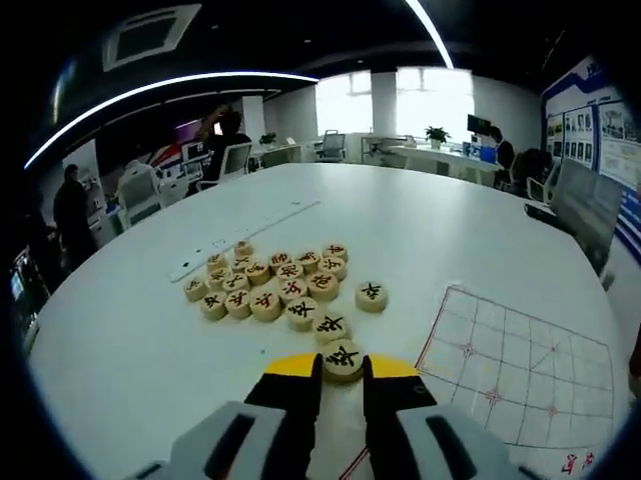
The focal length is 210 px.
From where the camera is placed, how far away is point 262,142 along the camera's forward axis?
12.312 feet

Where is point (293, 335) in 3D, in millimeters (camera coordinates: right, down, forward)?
(-31, 57, 150)

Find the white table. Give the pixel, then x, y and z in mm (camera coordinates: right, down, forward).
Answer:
[421, 215], at (141, -71, 323)

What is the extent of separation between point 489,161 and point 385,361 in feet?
7.258

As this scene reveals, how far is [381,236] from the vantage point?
270mm

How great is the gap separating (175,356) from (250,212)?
31.4 centimetres

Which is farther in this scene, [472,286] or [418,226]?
[418,226]

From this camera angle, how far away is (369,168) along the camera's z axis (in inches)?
27.24

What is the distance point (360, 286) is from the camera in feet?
0.573

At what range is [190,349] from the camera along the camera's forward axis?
13.3 cm

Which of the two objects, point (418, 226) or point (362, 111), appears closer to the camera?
point (418, 226)

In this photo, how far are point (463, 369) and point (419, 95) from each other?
4.926m

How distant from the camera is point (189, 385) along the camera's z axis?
10.6 centimetres

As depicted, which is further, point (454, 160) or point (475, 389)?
point (454, 160)

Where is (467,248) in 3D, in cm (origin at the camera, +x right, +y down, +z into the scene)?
(16.9, -1.4, 23.4)

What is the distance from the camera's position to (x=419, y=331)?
144 mm

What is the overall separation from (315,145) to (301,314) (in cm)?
441.6

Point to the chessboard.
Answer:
[516,375]

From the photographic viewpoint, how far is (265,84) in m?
3.951
